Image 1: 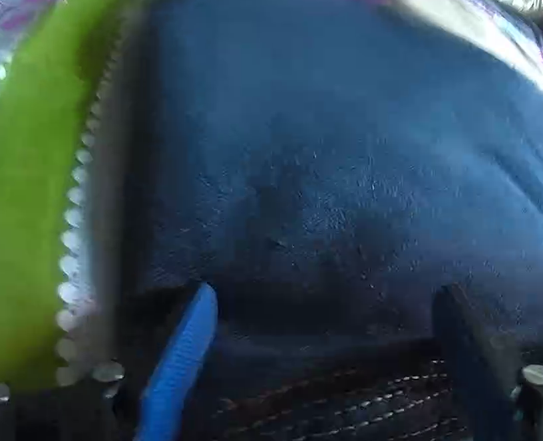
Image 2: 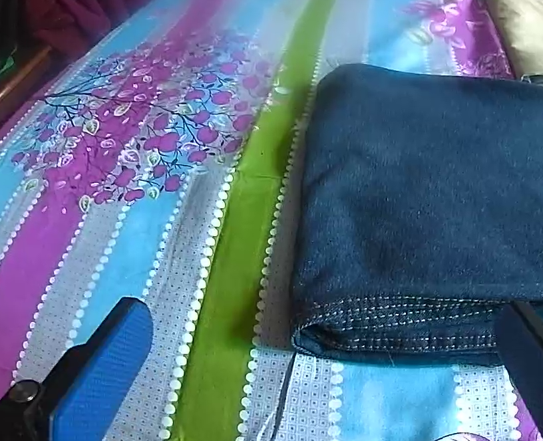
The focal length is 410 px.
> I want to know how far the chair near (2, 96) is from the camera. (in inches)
28.4
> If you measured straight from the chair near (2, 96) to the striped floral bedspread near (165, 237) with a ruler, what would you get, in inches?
27.9
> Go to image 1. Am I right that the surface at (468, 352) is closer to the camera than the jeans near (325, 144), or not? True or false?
True
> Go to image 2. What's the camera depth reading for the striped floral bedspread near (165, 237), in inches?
12.3
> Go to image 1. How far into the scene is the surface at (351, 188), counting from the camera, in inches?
5.9
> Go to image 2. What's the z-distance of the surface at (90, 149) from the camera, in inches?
15.6
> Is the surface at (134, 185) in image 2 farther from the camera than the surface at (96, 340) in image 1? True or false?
True
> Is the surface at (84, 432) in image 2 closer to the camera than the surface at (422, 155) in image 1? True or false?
True
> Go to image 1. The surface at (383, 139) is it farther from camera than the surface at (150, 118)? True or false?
True
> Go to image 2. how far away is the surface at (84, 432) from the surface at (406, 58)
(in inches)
18.1
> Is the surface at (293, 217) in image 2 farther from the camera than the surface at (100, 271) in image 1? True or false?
True
